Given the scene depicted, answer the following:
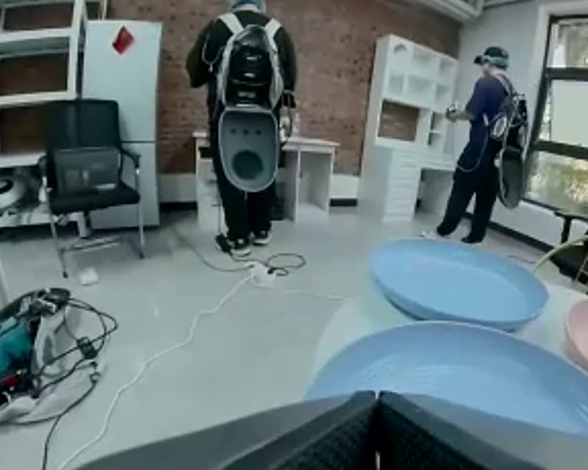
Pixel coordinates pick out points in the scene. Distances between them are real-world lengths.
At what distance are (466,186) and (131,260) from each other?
241.1 centimetres

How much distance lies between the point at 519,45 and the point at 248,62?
2.906 meters

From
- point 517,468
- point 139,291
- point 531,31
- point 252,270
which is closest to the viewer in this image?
point 517,468

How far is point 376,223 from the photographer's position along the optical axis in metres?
2.875

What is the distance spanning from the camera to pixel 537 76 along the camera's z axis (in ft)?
7.765

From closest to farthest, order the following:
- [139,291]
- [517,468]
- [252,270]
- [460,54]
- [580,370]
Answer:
[517,468] → [580,370] → [139,291] → [252,270] → [460,54]

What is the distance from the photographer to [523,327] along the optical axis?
0.964ft

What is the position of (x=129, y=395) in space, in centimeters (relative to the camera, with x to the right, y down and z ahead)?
(-55.9, 51.0, 93.8)

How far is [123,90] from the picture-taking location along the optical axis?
6.528ft

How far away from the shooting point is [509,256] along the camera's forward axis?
7.401ft

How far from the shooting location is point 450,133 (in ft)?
10.705

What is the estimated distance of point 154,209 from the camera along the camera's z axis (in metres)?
2.351

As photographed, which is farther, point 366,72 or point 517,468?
point 366,72

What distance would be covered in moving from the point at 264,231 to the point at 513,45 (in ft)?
10.587

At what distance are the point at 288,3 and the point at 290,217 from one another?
2.036 metres

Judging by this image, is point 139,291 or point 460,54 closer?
point 139,291

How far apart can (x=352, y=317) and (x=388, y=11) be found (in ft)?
11.969

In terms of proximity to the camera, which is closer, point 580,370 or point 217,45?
point 580,370

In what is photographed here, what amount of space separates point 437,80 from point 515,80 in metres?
0.859

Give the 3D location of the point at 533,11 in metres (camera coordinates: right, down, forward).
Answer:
(2.318, -2.409, 2.164)

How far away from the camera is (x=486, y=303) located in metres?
0.352

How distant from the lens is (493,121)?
1.816 metres

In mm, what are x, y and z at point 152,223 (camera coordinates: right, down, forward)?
(-1089, -87, 2379)
